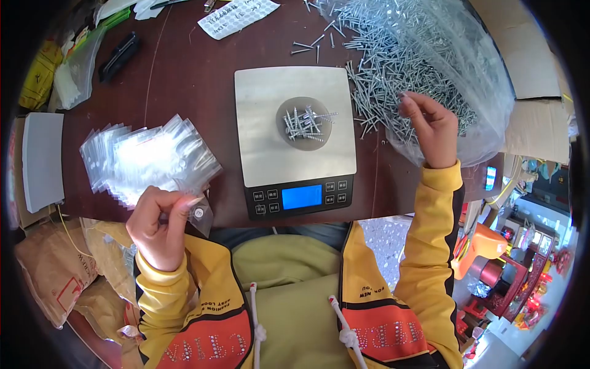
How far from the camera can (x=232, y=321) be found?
16.9 centimetres

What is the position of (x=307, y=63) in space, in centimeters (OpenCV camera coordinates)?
(1.9, -19.3, 25.9)

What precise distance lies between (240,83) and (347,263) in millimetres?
303

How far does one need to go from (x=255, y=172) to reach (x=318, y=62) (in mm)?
205

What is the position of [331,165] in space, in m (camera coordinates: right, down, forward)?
(0.051, -0.025, 0.262)

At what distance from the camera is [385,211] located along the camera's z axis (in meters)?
0.336

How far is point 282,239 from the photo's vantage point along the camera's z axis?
30.6 centimetres

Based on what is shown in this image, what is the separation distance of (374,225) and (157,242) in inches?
39.35

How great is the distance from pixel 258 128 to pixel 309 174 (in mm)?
93

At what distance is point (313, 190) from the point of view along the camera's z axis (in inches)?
11.00

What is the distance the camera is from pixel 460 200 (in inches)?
7.70

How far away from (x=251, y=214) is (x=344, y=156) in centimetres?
16.2

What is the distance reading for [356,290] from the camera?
0.709 feet

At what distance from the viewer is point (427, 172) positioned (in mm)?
219

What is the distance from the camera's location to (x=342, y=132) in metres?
0.255

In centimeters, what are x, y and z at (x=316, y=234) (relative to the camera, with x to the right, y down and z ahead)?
(4.1, 9.8, 35.3)

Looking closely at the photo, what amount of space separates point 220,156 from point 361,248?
0.297 meters

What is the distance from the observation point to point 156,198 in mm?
137
